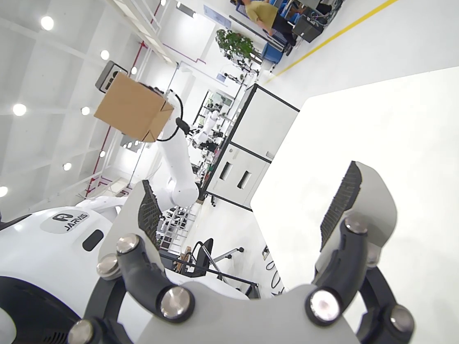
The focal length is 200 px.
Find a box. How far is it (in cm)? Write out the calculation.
Location: (130, 107)
Opposite edges: (122, 131), (147, 88)
Size in pixels = √((147 - 122)² + (131 - 88)²) = 50 px
Real size ≈ 8.1 cm
Distance from the camera = focal length × real size / size in pixels = 200 × 8.1 / 50 = 32.4 cm
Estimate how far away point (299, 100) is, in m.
3.129
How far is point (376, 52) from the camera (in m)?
1.776
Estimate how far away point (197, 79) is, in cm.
604.0
